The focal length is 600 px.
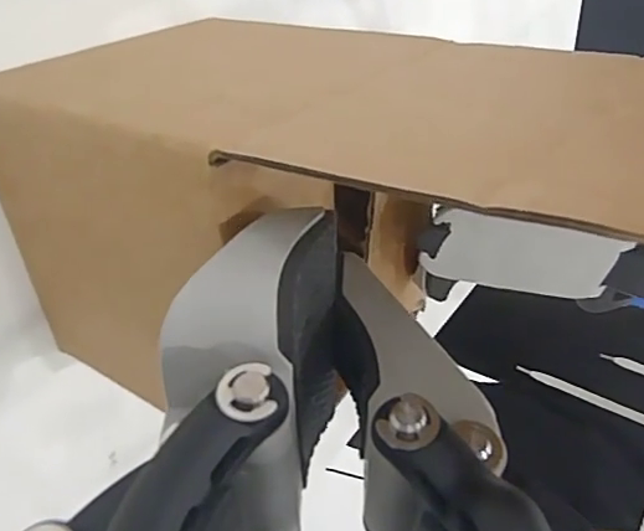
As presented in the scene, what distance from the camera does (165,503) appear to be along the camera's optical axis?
0.07 m

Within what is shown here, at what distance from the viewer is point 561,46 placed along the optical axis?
0.48 m

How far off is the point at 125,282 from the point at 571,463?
0.77 meters

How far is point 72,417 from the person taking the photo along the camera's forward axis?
0.19 m

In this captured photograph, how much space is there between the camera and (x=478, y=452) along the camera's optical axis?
8.3 centimetres

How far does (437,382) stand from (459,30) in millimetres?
285

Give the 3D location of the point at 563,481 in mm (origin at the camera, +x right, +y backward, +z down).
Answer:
(314, -760, 281)

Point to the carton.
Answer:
(499,135)

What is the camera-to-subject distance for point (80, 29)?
0.15 m

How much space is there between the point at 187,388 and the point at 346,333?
0.03 meters

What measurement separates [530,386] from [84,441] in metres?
0.74

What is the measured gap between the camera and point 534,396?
0.82 meters

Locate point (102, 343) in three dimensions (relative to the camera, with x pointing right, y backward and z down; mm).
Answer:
(-58, -157, 21)

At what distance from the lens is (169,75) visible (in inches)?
5.27

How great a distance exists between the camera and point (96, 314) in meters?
0.15

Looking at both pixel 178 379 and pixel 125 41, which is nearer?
pixel 178 379

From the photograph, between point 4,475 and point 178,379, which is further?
point 4,475

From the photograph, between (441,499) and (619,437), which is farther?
(619,437)
